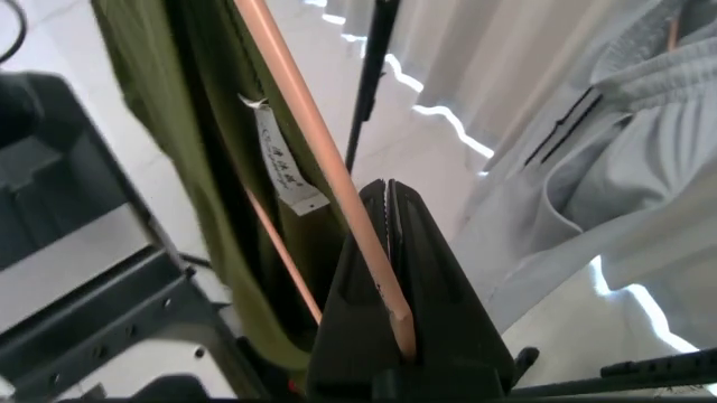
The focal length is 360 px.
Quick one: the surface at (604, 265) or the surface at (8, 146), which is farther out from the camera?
surface at (604, 265)
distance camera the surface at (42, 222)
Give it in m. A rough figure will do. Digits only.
0.3
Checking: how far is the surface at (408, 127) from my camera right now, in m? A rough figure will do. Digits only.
1.5
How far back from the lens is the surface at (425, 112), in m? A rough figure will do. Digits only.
1.6
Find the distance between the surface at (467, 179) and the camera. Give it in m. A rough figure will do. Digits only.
1.4
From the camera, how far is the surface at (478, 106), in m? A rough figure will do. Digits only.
1.4
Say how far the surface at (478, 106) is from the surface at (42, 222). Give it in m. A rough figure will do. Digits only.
1.4
